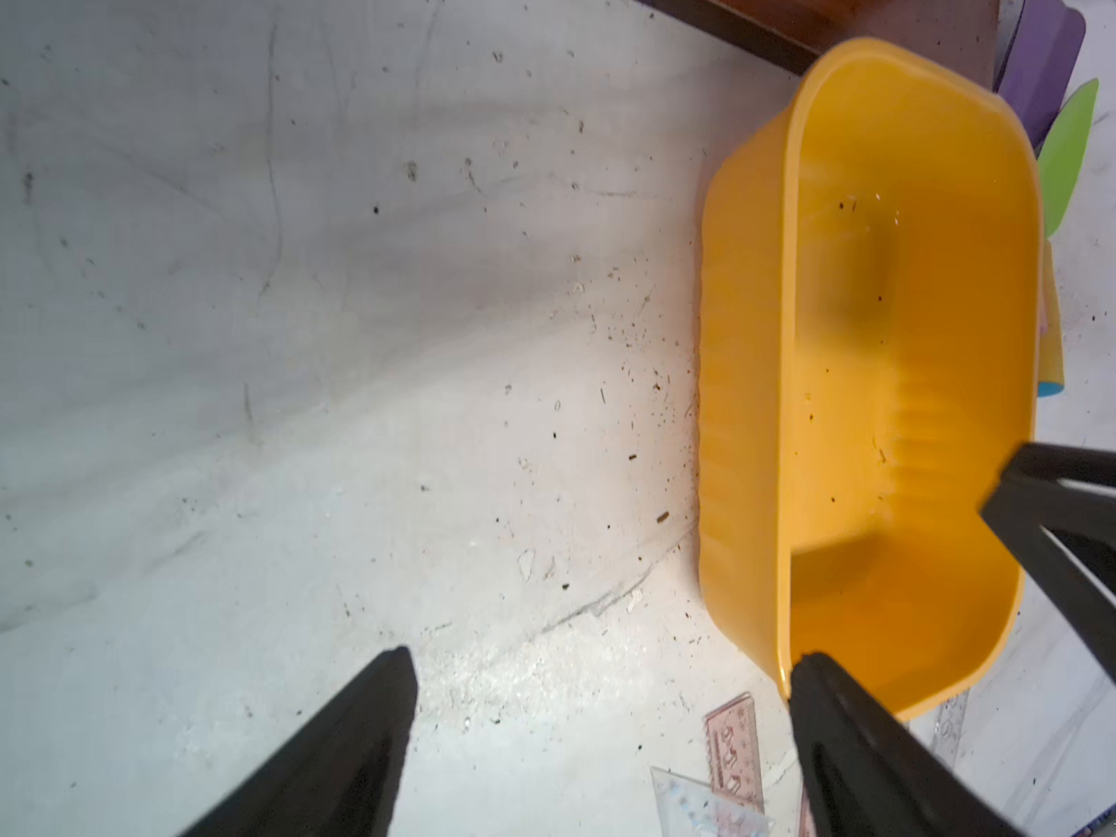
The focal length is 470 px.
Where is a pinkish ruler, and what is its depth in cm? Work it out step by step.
Location: (729, 725)
Edges: (728, 703), (738, 799)
Size in pixels = √((738 - 728)² + (799 - 703)²) = 97 px
Real size ≈ 5.3 cm
Depth = focal length · real size / size in pixels = 470 · 5.3 / 97 = 25.7 cm
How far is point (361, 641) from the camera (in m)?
0.17
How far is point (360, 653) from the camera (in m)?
0.17
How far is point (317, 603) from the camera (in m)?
0.16
